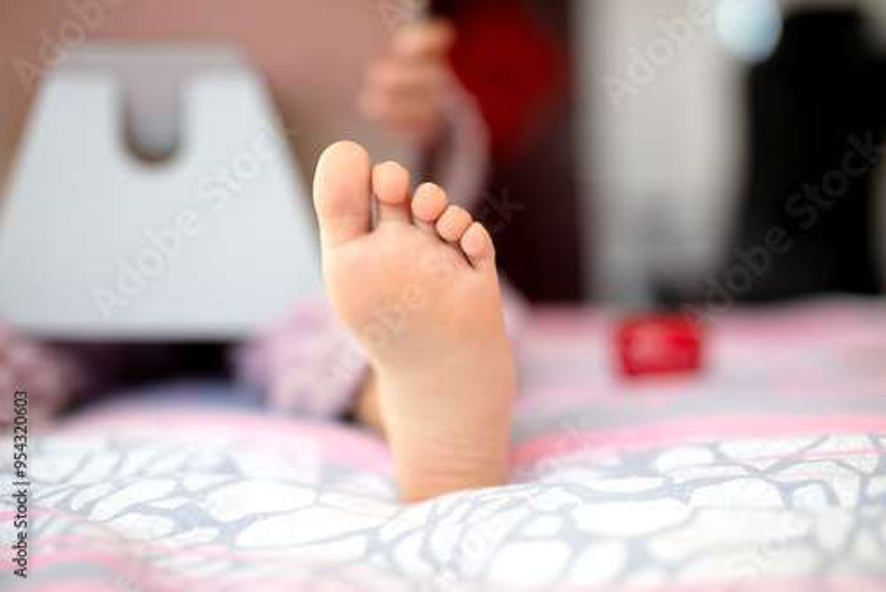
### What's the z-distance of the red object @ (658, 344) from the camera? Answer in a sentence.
The red object @ (658, 344) has a depth from the camera of 1.15 m.

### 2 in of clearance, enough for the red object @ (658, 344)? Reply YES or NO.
NO

